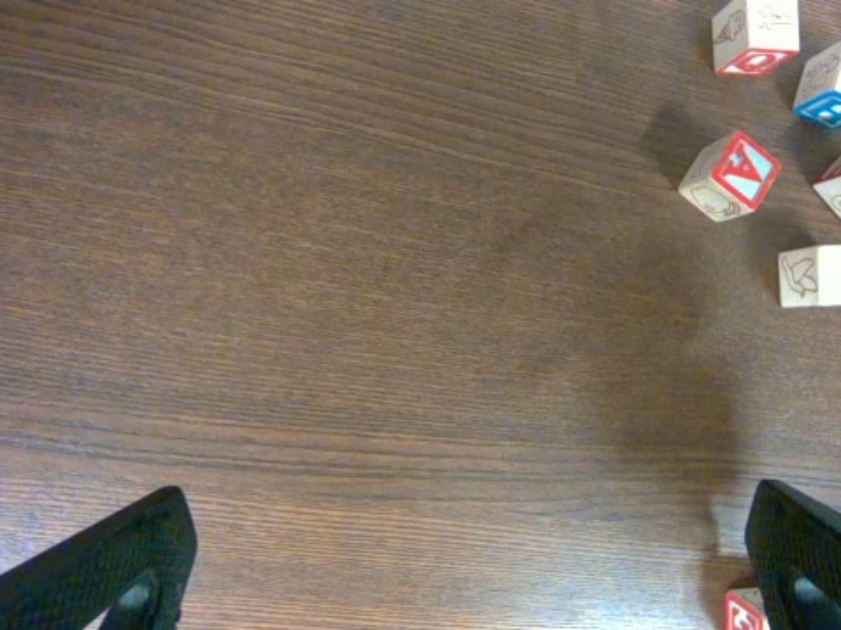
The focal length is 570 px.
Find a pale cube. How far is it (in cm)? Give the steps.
Pixel: (826, 272)
Opposite edges: (823, 245), (825, 305)
Apparent span = sqrt((825 - 823)^2 + (305 - 245)^2) = 60 px
Physical span: about 3.0 cm
Distance = focal length * physical span / apparent span = 570 * 3.0 / 60 = 28.5 cm
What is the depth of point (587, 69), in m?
0.298
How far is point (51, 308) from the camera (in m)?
0.248
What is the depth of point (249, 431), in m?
0.261
